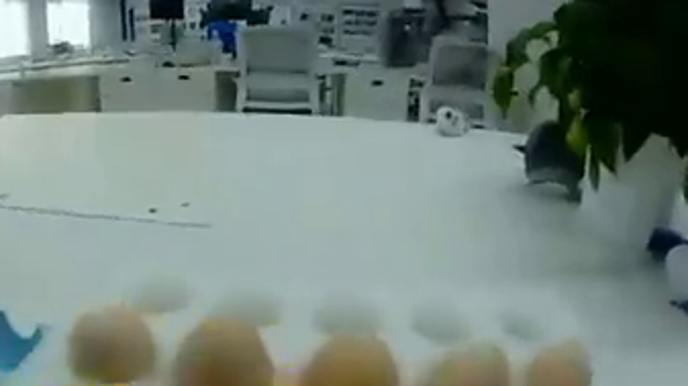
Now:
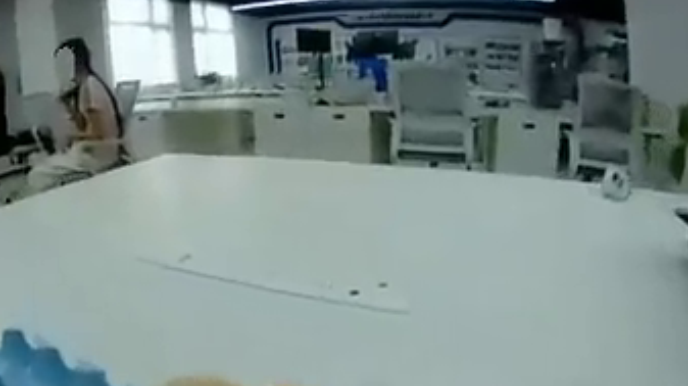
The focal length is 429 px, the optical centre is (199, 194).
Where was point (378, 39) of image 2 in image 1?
[232, 6]
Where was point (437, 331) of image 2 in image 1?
[234, 237]
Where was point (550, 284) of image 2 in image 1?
[363, 199]
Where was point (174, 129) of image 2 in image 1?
[23, 98]
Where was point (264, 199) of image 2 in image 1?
[90, 145]
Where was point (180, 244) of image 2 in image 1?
[4, 186]
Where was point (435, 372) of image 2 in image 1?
[227, 270]
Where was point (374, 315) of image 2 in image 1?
[173, 228]
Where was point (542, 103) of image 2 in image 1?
[394, 63]
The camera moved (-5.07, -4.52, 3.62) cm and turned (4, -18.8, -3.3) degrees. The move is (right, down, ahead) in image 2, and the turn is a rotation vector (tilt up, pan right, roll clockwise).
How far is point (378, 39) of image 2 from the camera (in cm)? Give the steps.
In image 1: (232, 6)
Lens distortion: too large to triangulate
Depth by eye ≈ 476.2 cm
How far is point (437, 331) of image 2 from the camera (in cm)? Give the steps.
In image 1: (234, 237)
Lens distortion: too large to triangulate
Depth by eye ≈ 29.9 cm
